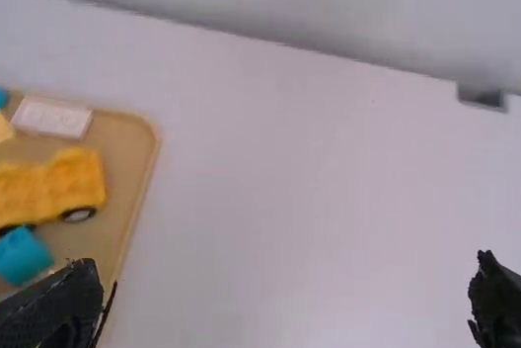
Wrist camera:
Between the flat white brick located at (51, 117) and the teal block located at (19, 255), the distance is 5 in.
